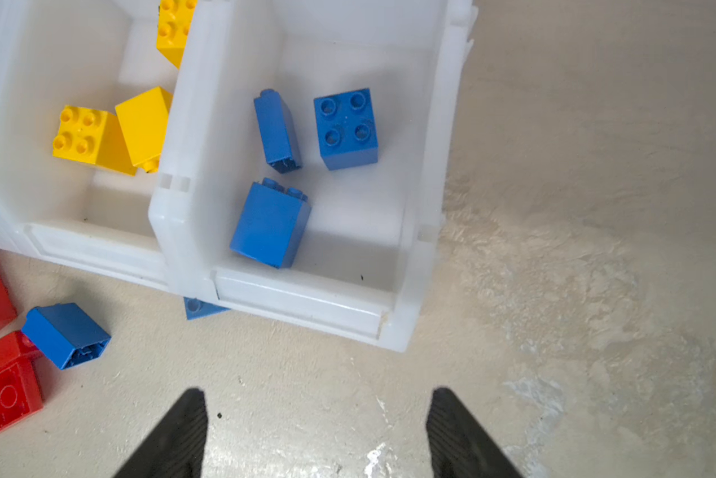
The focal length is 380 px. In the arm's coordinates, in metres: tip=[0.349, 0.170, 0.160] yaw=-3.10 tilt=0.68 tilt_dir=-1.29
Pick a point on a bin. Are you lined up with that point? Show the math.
Bin: pixel (298, 301)
Where the gripper would land if lowered vertically: (352, 340)
Offset right in the picture ≈ -0.027 m
Offset up in the picture ≈ 0.019 m
Picture right, in the arm's axes = (cos(yaw), sin(yaw)) = (cos(-3.10), sin(-3.10)) = (-0.999, -0.042)
Picture up, in the arm's axes = (-sin(yaw), cos(yaw)) = (0.042, -0.999)
Move = offset right * picture right + offset up * picture up = -0.027 * (-0.999, -0.042) + 0.019 * (0.042, -0.999) = (0.028, -0.018) m
New position = tip + move = (0.349, 0.170) + (0.028, -0.018) = (0.377, 0.152) m
Distance to move = sqrt(0.028^2 + (-0.018)^2) = 0.033 m
Lined up (within 0.02 m)? 0.033 >= 0.02, so no
